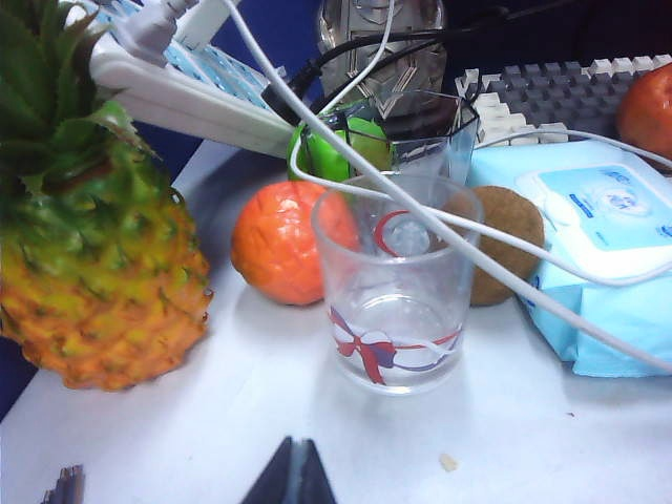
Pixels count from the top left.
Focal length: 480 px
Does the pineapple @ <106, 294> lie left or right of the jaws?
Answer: left
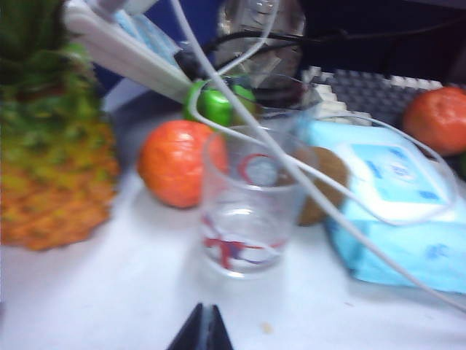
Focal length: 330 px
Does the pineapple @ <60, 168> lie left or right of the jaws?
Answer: left
